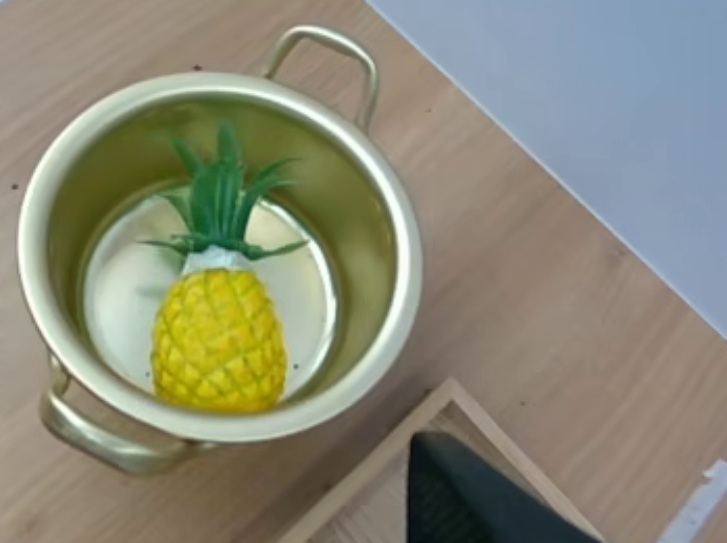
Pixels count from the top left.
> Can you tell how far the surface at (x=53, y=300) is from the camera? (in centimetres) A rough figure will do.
30 centimetres.
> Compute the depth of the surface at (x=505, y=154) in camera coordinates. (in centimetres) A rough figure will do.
47 centimetres.
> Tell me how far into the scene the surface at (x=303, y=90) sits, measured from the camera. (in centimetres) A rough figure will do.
45 centimetres.
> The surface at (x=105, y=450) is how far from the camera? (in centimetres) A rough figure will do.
26 centimetres.
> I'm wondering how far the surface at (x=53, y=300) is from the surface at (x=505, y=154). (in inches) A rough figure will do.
11 inches.
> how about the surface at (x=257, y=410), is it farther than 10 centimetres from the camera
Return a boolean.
True
